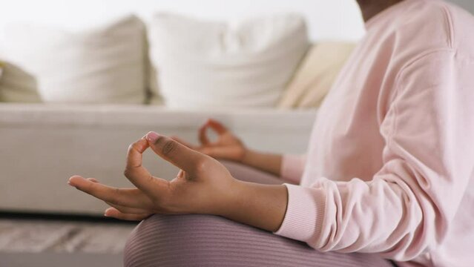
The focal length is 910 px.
Find the distance between the white throw pillow located at (225, 59) and the camera. Round it. Reply in plain English. Answer: Depth: 3.4 metres.
Find the distance between the ribbed sleeve cuff located at (303, 213) and the camera. Round it. Reply in plain English. Answer: Depth: 1.1 metres.
Find the distance between the spot at pixel (87, 136) and the camera. Round it. Reply in plain English. Answer: Depth: 2.9 metres.
